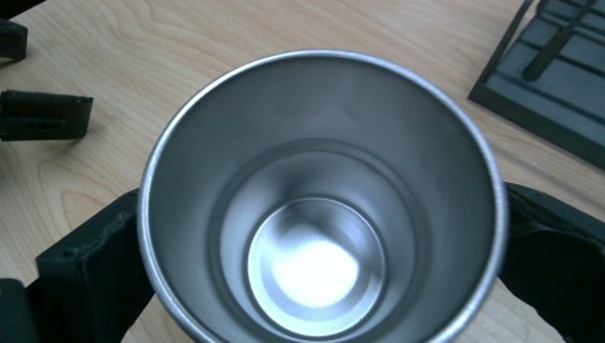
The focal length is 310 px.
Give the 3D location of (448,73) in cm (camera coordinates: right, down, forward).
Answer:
(9.2, -6.1, 19.3)

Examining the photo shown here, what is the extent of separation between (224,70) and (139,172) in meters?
0.084

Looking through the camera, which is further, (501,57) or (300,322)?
(501,57)

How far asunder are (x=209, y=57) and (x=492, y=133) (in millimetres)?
181

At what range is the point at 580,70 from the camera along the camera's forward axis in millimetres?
160

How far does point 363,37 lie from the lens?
21.2 centimetres

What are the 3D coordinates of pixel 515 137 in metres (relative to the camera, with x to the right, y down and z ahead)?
(0.116, -0.018, 0.168)

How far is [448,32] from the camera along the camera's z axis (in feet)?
0.692

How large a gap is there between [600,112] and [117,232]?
21.0 cm

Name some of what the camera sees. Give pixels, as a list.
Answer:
- shiny steel cup [321,215]

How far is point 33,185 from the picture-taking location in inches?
6.60

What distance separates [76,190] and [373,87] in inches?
6.53

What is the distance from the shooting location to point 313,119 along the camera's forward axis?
9.0 cm

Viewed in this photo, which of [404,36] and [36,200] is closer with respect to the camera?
[36,200]

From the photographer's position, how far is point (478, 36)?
0.207 m

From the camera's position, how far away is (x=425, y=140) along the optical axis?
0.075 m

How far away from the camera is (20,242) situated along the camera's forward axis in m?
0.152

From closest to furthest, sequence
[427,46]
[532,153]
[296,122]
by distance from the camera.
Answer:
[296,122], [532,153], [427,46]
